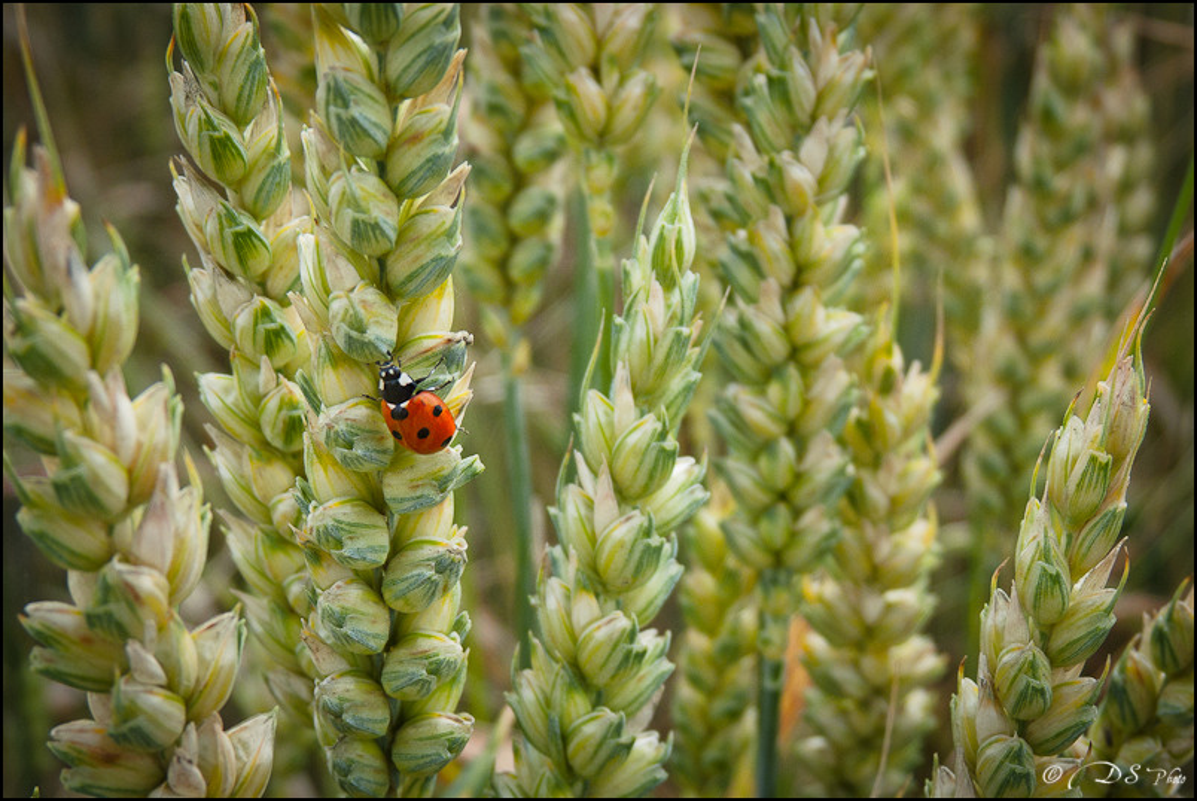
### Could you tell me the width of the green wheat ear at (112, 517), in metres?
0.011 metres

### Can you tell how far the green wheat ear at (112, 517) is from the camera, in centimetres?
8.1 centimetres

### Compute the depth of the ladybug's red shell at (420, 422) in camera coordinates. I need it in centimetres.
8.7 centimetres

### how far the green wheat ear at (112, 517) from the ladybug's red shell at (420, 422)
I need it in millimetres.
20 millimetres

